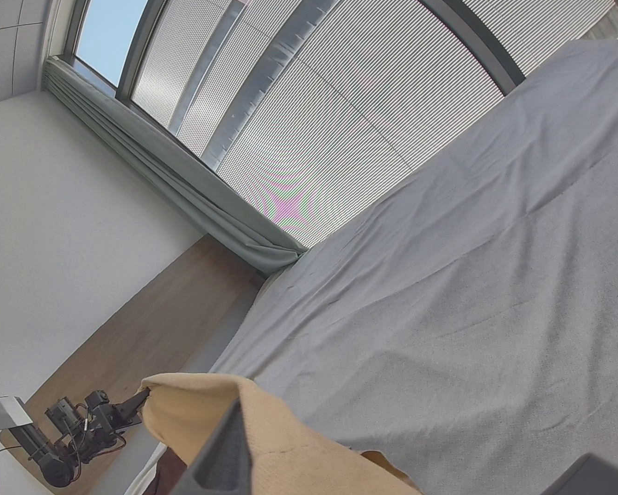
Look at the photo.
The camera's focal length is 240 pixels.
[INFO] pixel (389, 253) camera depth: 61.7 centimeters
[INFO] pixel (66, 283) depth estimate: 70.6 centimeters
[INFO] pixel (226, 350) depth value: 94.2 centimeters
[INFO] viewer distance to pixel (407, 301): 42.4 centimeters
[INFO] extra depth of pixel (183, 63) over pixel (253, 342): 23.2 centimeters
[INFO] distance from camera to pixel (463, 165): 64.5 centimeters
